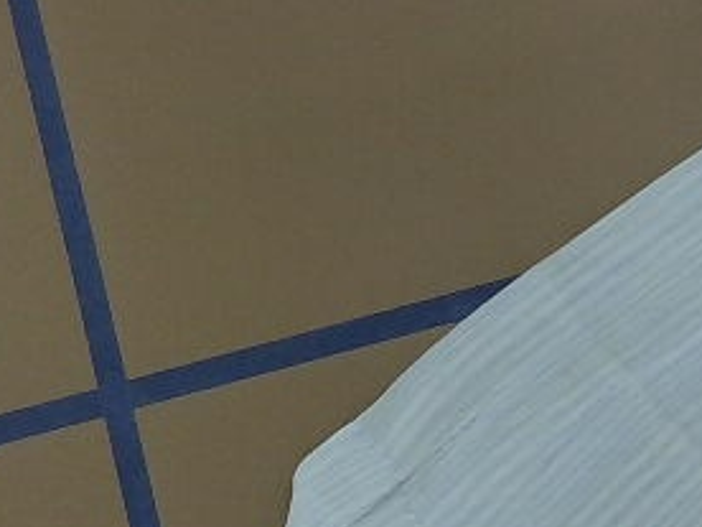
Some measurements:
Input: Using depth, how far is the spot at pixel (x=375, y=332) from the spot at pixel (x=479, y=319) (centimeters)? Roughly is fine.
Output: about 4 cm
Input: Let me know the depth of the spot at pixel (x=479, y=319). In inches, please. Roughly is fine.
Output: about 15 in
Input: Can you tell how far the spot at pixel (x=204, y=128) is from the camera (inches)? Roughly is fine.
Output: about 16 in
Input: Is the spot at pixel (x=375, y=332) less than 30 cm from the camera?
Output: nope
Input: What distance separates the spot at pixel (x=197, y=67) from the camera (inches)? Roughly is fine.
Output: about 16 in
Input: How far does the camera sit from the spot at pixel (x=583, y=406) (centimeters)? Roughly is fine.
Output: about 38 cm
